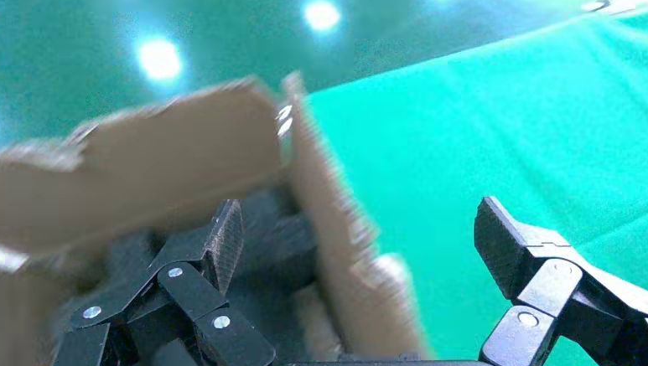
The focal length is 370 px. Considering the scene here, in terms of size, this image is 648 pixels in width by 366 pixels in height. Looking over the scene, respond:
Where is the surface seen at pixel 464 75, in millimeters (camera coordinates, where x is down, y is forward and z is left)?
(-157, 530, -207)

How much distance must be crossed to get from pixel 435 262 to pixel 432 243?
23 millimetres

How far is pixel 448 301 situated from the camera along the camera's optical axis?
16.21 inches

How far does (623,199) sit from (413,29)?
0.379m

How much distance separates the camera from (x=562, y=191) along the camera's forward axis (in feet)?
1.561

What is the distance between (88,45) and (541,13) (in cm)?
68.2

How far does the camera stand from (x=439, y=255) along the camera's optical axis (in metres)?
0.432

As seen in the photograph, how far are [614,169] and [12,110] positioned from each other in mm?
778

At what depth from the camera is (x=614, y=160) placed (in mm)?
500

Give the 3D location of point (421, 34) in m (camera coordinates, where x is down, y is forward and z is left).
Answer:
(-0.225, 0.550, -0.148)

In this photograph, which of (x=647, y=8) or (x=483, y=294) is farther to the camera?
(x=647, y=8)

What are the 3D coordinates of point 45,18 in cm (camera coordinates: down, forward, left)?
(-21.7, 49.1, 36.6)

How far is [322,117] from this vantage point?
0.480 meters

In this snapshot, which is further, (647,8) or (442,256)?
(647,8)

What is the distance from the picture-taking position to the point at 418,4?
1.878 ft

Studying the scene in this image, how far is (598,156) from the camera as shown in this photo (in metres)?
0.501

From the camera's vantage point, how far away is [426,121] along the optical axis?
1.626 ft

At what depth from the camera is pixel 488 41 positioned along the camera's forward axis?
0.561 meters

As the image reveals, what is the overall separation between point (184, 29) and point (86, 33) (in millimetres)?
123

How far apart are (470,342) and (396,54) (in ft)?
1.297
